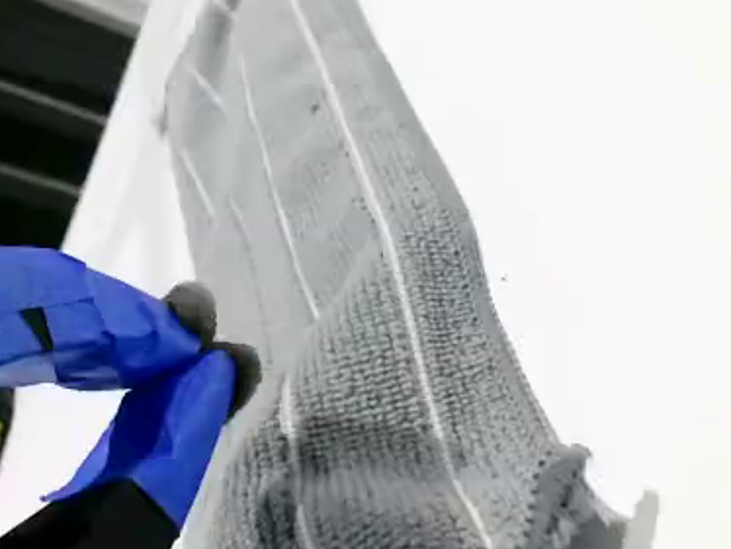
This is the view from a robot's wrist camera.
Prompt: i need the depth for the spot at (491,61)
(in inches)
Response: Approx. 7.5in.

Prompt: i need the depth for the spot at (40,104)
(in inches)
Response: Approx. 91.4in.

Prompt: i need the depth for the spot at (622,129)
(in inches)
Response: Approx. 5.9in.

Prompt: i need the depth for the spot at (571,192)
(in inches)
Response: Approx. 6.1in.

